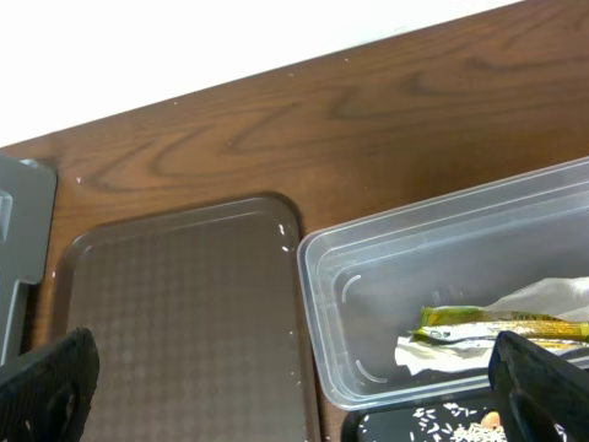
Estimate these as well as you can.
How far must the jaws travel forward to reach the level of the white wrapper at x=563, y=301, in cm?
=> 19.1cm more.
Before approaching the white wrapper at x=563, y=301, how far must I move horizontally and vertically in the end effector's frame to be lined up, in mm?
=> To center the white wrapper at x=563, y=301 on the tool axis, the gripper moves 220mm to the right and 120mm down.
